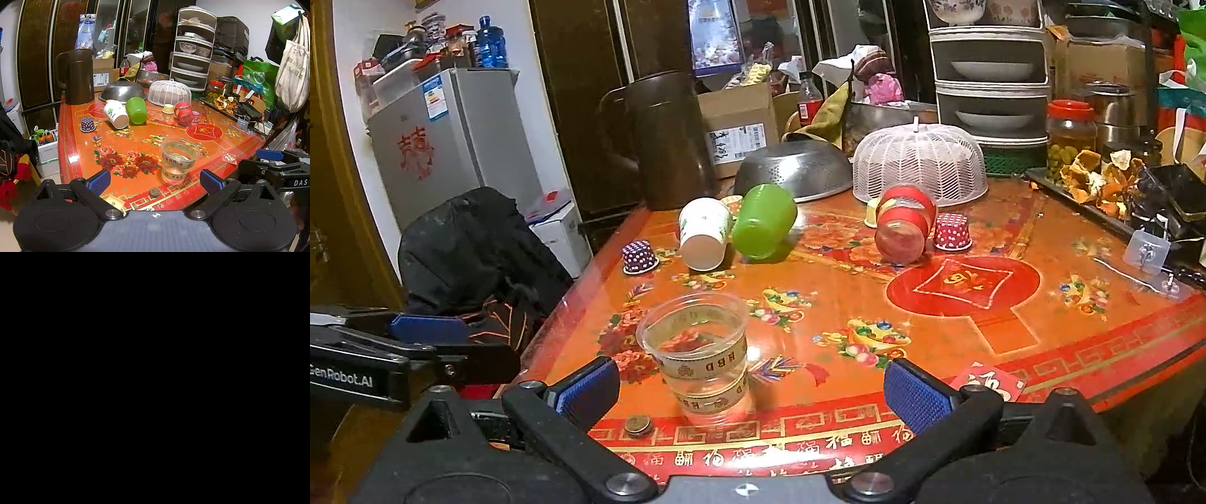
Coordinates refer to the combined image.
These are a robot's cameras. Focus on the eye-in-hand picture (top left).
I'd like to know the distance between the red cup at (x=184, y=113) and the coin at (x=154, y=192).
I'd say 0.299m.

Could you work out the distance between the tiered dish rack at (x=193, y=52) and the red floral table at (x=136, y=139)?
Close to 0.599m.

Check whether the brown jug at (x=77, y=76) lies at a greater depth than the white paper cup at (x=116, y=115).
yep

